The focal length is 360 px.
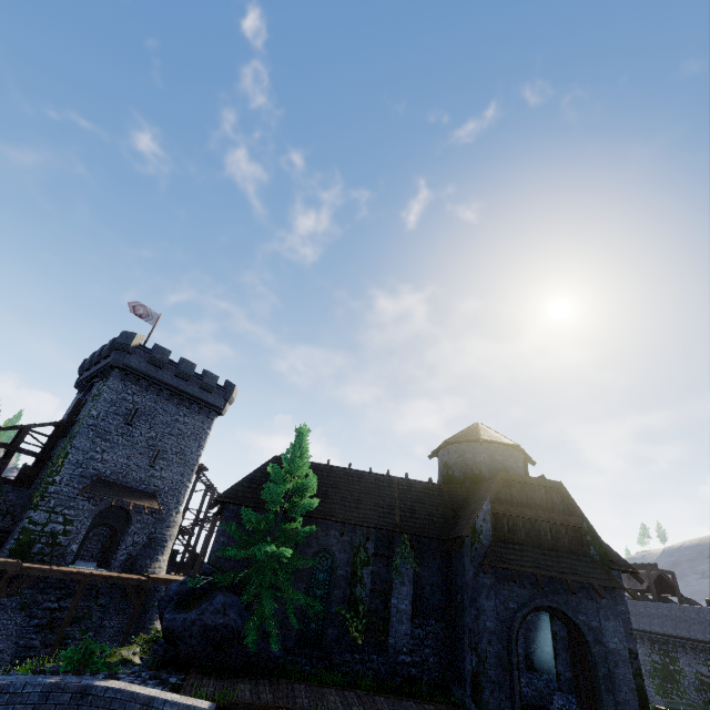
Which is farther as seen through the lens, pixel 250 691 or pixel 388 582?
pixel 388 582

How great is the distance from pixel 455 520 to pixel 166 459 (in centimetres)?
2461

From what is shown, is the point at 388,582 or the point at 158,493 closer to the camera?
the point at 388,582

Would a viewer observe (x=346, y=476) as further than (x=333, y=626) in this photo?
Yes

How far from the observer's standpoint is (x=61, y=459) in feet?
83.4

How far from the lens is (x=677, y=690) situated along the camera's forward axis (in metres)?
33.4

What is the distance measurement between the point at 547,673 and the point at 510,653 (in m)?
10.8

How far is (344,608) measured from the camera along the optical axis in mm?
16422

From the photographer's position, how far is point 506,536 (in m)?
16.2

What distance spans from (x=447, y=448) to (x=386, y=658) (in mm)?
11502

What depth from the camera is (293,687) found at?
12.4 metres

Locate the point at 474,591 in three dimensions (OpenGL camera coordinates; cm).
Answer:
(501, -995, -1491)

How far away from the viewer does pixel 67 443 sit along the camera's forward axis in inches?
1046

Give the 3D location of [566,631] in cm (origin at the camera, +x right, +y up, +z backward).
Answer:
(1012, -1325, -1700)

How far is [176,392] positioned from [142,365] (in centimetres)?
369

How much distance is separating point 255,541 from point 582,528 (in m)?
15.1

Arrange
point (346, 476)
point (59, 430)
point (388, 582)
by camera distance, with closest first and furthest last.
point (388, 582) → point (346, 476) → point (59, 430)

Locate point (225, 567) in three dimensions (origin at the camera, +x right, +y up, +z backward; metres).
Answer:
(-6.20, -10.19, -17.03)

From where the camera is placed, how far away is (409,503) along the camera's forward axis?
19906mm

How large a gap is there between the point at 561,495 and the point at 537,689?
11.8m

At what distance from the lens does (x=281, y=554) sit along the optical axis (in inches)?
535

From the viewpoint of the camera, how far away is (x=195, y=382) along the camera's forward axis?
3394 cm

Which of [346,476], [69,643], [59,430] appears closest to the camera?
[346,476]
